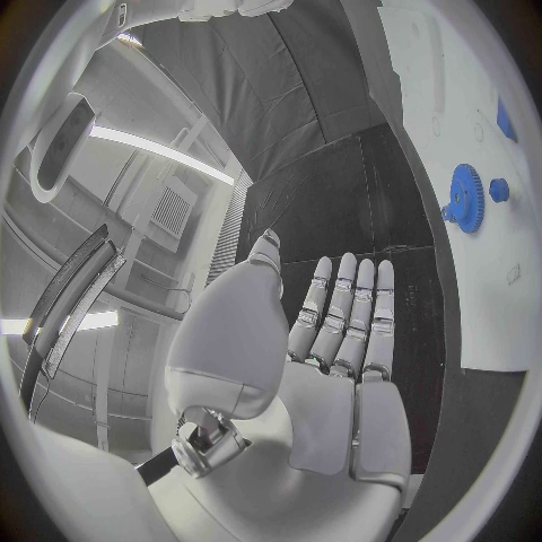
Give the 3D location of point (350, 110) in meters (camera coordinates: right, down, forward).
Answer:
(0.490, -0.825, 0.706)

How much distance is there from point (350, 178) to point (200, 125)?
7.896ft

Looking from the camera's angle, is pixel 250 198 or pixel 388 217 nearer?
pixel 388 217

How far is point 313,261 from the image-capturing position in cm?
77.6

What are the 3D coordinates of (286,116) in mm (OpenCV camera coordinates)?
(88, -868, 876)

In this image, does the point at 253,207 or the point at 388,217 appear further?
the point at 253,207

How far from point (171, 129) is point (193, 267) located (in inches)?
72.97

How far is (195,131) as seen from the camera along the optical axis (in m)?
1.829

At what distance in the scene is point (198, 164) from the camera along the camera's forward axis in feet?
4.728

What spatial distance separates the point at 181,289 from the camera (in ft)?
4.819

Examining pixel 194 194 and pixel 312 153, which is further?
pixel 194 194

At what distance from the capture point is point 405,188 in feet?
1.807

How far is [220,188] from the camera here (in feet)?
6.691

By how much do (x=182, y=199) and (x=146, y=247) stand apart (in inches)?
27.70

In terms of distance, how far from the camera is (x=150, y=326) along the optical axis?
1.628 meters

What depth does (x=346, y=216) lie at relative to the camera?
0.733m

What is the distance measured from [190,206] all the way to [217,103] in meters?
1.322
